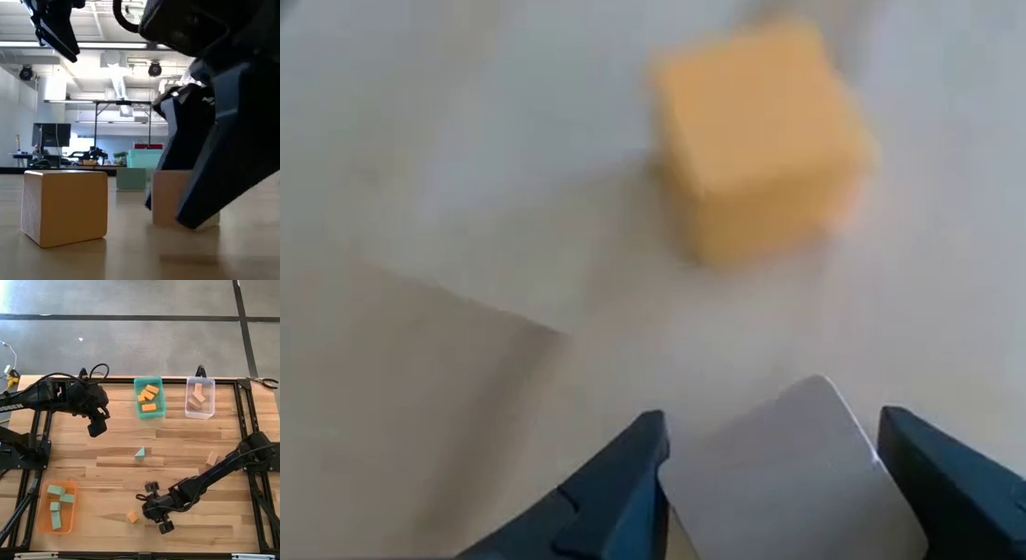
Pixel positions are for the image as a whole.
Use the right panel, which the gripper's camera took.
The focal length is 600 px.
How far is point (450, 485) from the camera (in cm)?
11.0
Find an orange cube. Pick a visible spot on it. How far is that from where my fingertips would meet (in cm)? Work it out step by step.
Where the fingertips would meet: pixel (775, 436), depth ≈ 10.9 cm
Orange cube: pixel (757, 137), depth ≈ 10.0 cm
Forward = object depth - fingertip depth = 10.0 - 10.9 = -0.9 cm
Right of the fingertips ≈ -0.4 cm
Down from the fingertips ≈ -5.1 cm
Straight-line distance = √(forward² + right² + down²) = √((-0.9)² + (-0.4)² + (-5.1)²) = 5.2 cm
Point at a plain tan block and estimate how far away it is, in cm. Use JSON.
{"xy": [788, 508], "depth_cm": 8.3}
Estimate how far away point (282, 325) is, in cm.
11.7
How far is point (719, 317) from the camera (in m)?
0.12
